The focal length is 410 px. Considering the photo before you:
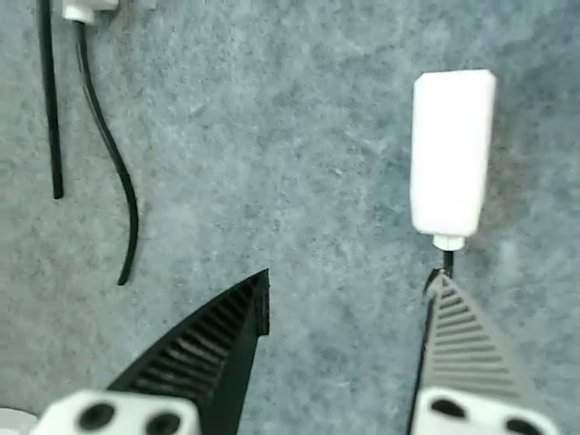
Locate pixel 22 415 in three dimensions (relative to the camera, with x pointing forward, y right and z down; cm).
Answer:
(27.0, -17.8, 13.1)

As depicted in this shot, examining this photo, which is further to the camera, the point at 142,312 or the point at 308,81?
the point at 142,312

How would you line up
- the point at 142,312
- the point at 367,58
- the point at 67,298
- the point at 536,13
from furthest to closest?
the point at 67,298, the point at 142,312, the point at 367,58, the point at 536,13

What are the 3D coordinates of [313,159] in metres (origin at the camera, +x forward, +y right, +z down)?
(0.161, 0.009, -0.023)

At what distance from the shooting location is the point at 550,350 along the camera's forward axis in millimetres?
144

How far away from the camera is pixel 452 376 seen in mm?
82

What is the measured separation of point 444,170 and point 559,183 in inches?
1.62

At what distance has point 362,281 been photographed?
0.164 metres

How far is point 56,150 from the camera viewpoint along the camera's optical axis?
0.210m

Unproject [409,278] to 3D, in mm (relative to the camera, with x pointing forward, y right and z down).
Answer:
(157, 46, 23)

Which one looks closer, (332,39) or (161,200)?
(332,39)

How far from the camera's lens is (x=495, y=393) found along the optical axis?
3.07 inches

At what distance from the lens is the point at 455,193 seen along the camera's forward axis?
0.124m

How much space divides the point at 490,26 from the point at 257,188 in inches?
3.95

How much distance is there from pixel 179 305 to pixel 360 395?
0.095 m

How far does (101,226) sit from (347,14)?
0.156 meters

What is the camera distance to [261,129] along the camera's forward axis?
0.544 feet

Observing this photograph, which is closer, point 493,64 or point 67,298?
point 493,64

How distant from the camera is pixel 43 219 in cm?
22.9

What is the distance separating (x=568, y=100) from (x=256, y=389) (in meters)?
0.172

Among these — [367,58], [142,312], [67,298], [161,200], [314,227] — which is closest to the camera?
[367,58]

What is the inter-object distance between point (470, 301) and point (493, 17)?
89 mm

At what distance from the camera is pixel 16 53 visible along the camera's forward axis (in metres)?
0.208
